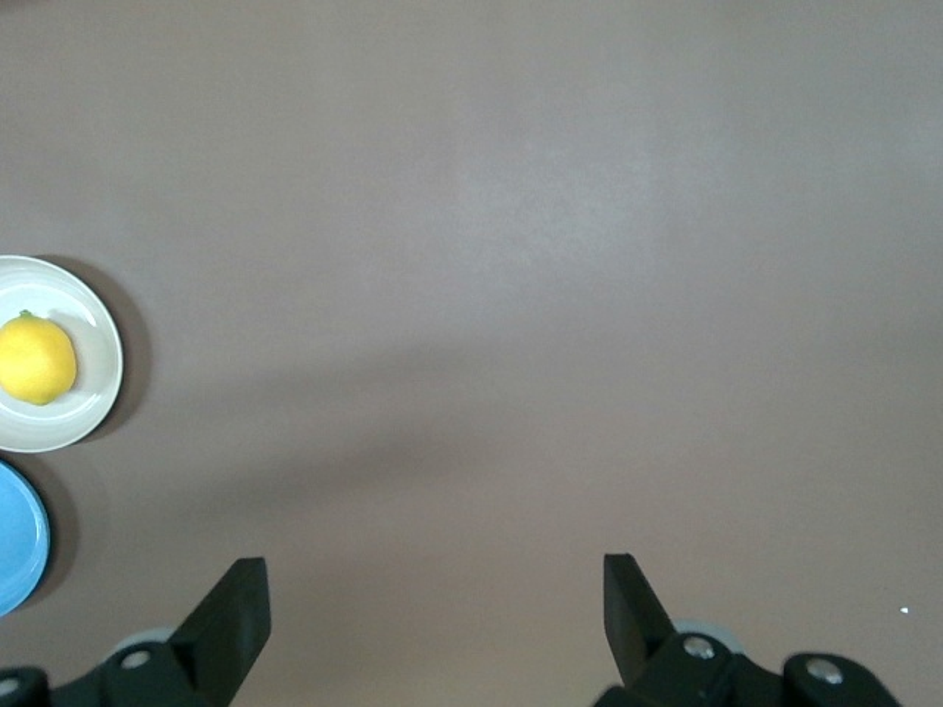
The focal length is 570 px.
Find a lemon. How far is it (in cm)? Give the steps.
Location: (37, 354)
Opposite edges: (38, 317), (38, 404)
Size in the image = 404 - 317 = 87 px
Real size ≈ 8.3 cm
Depth = focal length · real size / size in the image = 570 · 8.3 / 87 = 54.4 cm
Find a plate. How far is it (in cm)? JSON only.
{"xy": [37, 286], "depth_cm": 57.1}
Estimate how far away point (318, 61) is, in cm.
55.7
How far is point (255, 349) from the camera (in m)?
0.589
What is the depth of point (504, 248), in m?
0.582
